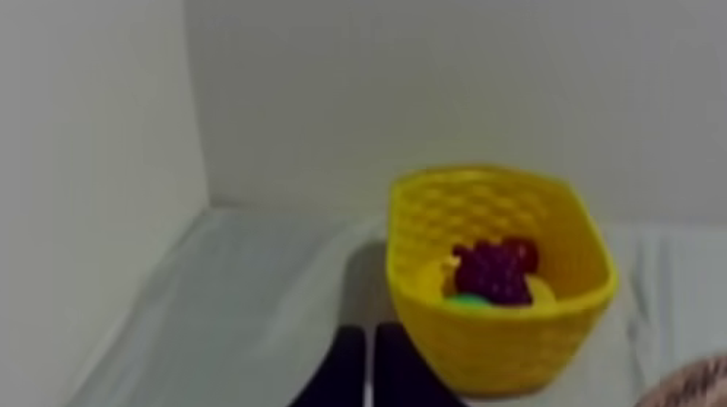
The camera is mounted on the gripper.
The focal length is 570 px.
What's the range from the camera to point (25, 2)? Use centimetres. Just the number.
38.3

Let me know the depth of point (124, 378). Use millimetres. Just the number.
493

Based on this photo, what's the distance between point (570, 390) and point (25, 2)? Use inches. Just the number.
22.7

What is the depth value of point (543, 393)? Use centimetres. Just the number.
46.3

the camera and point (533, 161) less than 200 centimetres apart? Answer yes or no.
Yes.

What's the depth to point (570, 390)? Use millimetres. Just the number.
461

